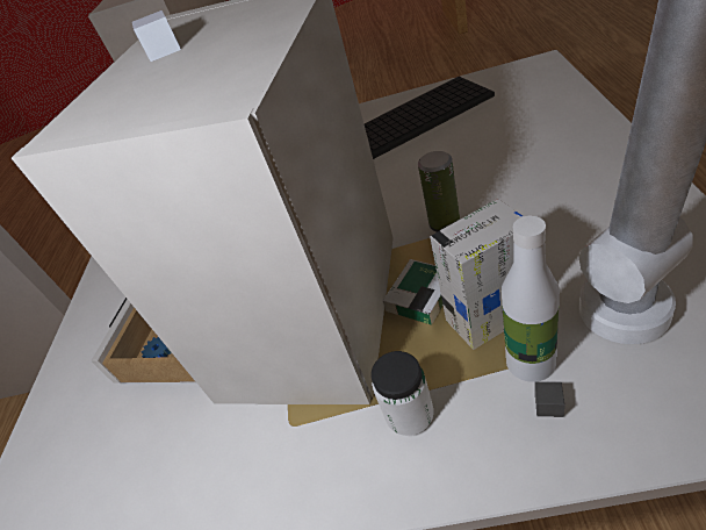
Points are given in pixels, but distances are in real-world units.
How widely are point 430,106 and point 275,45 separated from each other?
0.720 meters

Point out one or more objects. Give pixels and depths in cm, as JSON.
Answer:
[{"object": "gear", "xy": [156, 349], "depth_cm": 79.7}, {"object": "can", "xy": [439, 190], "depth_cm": 79.0}, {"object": "block", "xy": [549, 399], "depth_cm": 57.7}, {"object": "box", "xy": [416, 293], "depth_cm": 74.3}]

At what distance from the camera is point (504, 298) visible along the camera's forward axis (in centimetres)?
55.5

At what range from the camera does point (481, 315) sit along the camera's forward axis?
0.644 m

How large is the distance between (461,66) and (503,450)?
7.973 ft

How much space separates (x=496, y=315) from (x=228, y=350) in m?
0.343

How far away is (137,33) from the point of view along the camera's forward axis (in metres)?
0.520

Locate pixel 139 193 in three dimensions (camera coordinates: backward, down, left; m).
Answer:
(-0.450, -0.064, 0.190)

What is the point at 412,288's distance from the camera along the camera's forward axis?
75.1cm

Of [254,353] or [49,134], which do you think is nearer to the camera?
[49,134]

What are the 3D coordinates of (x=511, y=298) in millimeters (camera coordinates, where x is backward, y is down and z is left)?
(-544, 35, -170)

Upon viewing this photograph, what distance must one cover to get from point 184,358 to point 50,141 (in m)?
0.307

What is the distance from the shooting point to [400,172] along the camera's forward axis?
3.330 feet

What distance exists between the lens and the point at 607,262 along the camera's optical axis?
572mm

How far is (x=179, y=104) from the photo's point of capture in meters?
0.435

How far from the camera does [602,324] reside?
63.0cm

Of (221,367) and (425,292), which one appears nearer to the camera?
(221,367)
